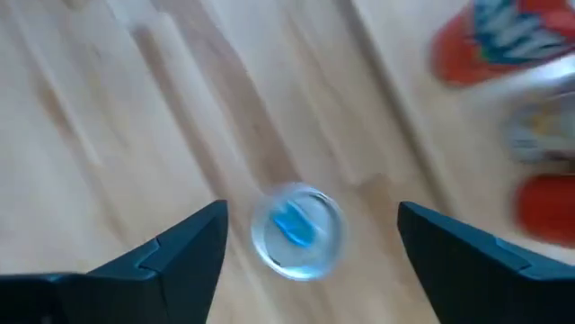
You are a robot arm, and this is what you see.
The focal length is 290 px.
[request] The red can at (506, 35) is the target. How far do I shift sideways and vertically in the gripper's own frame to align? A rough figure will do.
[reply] Right by 138 millimeters, up by 68 millimeters.
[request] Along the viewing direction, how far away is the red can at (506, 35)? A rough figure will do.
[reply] 201 millimeters.
